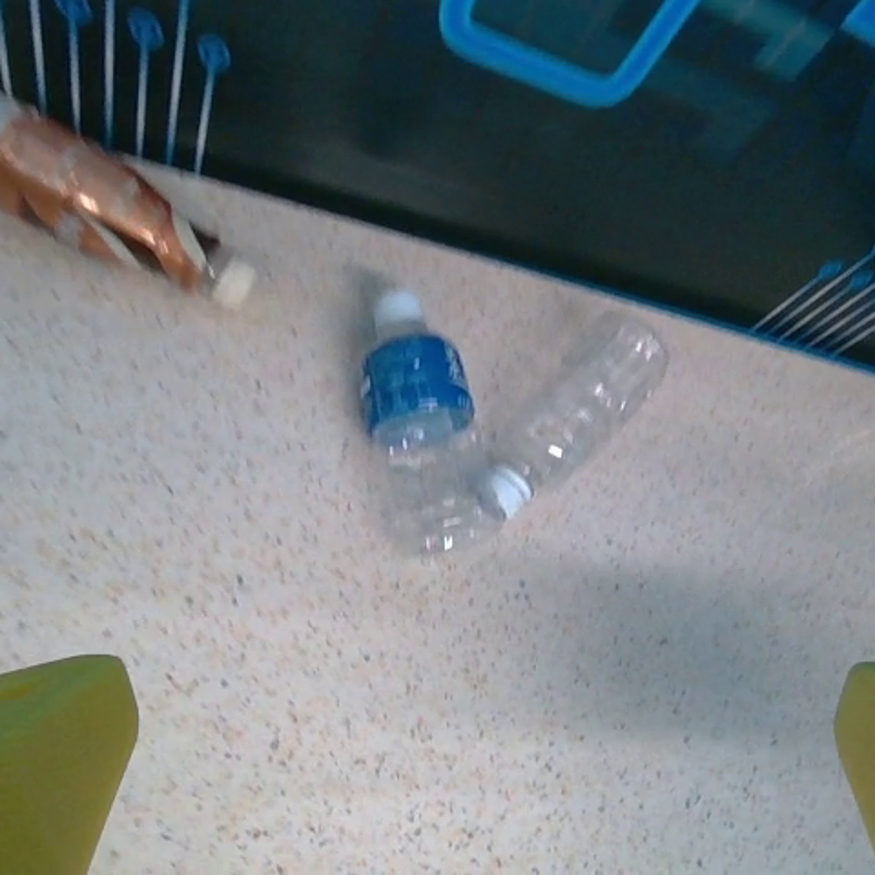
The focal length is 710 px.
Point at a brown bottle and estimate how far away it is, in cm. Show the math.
Position in the image: (22, 163)
Edge pixels: (76, 247), (121, 163)
Span in the image = sqrt((121 - 76)^2 + (247 - 163)^2) = 95 px
Actual span ≈ 5.2 cm
Depth = focal length * actual span / span in the image = 710 * 5.2 / 95 = 38.9 cm
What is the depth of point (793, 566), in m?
0.553
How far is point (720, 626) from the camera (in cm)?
49.6
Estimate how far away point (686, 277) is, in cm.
60.7
